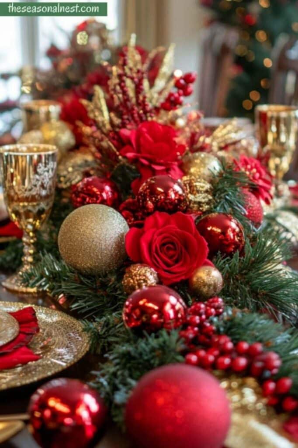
Based on the photo, the length of the red velvet ball ornament at 154,309 is estimated at 0.08 metres.
Measured across, the gold glitter ornament ball at 93,239 comes to 0.10 metres.
The red rose at 168,245 has a width of 0.11 metres.
Between the gold glitter ornament ball at 93,239 and the red velvet ball ornament at 154,309, the one that comes first in depth is the red velvet ball ornament.
